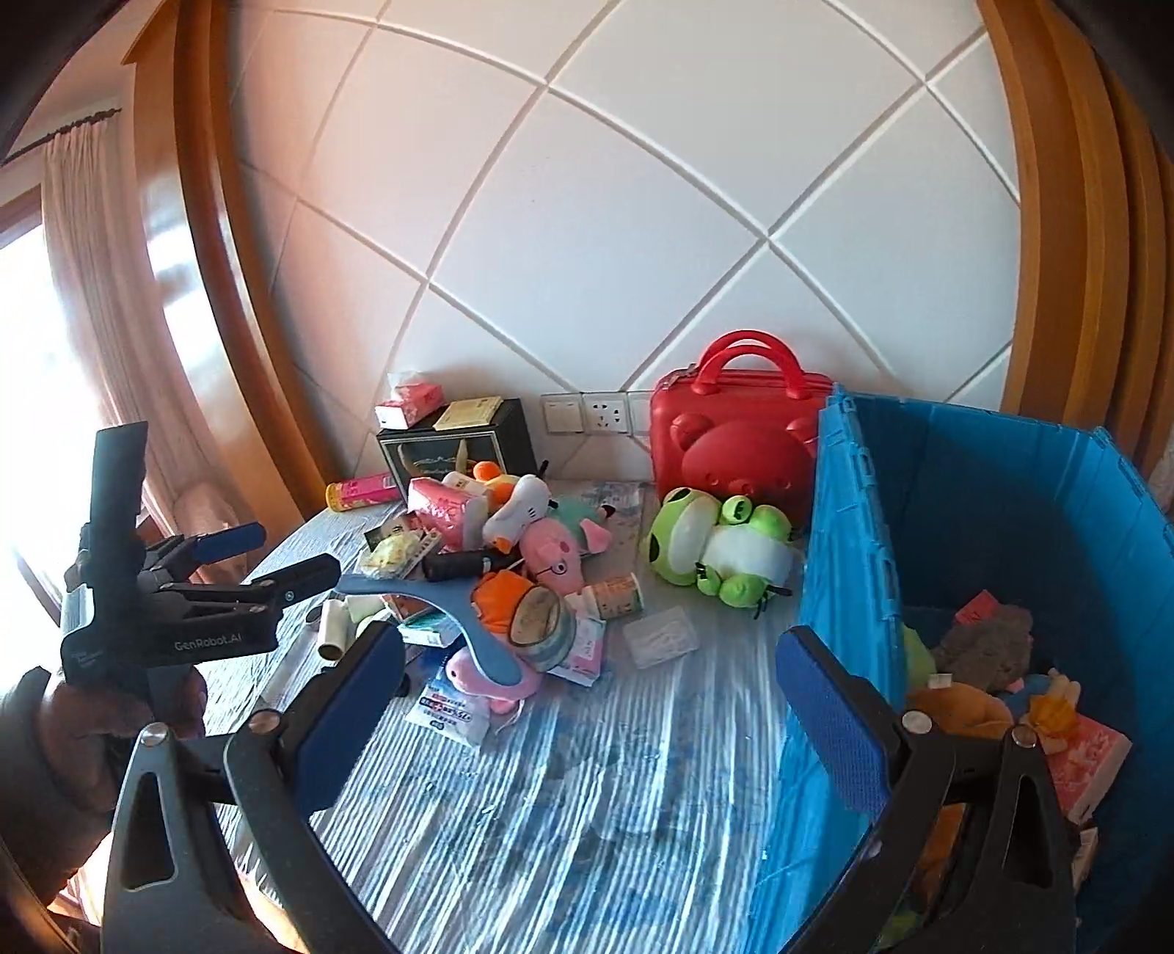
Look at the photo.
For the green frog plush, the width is 5.3 inches.
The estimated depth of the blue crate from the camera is 16.6 inches.
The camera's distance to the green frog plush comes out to 22.5 inches.
